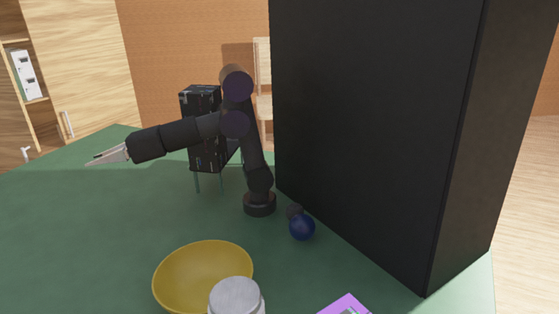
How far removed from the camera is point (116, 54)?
177.2 cm

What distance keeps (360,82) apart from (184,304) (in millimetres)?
479

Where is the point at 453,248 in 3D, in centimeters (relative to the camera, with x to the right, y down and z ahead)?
(29.3, 15.4, 61.1)

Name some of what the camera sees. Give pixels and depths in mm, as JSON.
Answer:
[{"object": "box", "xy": [198, 106], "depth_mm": 798}, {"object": "bowl", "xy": [197, 274], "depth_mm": 679}, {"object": "ball", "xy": [302, 227], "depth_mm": 733}]

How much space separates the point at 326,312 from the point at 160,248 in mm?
494

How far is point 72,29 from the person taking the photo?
5.224 ft

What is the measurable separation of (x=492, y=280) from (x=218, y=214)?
0.57m

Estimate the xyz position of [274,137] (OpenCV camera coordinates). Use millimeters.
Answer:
(-11, -48, 884)

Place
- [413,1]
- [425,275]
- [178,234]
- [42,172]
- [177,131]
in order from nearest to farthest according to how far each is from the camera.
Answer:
[413,1] → [425,275] → [177,131] → [178,234] → [42,172]

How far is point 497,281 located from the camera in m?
1.58

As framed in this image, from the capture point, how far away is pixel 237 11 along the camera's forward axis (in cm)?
262.8

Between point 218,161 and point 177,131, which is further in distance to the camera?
point 218,161

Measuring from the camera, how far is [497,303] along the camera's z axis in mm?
1482

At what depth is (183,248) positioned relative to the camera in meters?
0.68

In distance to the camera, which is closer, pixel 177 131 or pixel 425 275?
pixel 425 275

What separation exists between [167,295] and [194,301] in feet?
0.15

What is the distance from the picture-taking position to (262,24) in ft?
8.81

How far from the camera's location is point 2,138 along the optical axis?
1318mm
